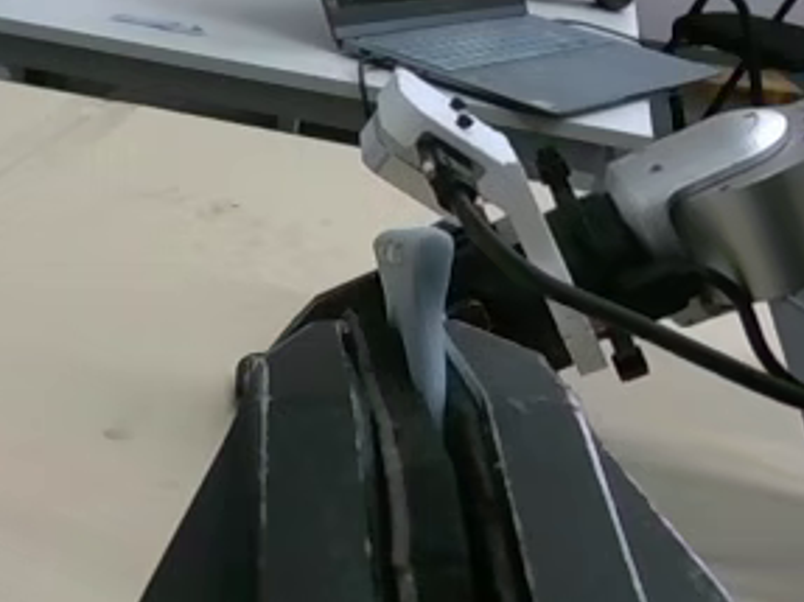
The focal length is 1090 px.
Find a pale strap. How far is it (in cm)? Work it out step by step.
Location: (413, 309)
Endpoints: (413, 228), (413, 385)
Span in pixels = 385 - 228 = 157 px
Physical span ≈ 1.1 cm
Depth = focal length × physical span / span in pixels = 1090 × 1.1 / 157 = 7.6 cm
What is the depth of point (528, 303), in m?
0.350
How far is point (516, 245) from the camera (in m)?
0.351
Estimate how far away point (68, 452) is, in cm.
37.0
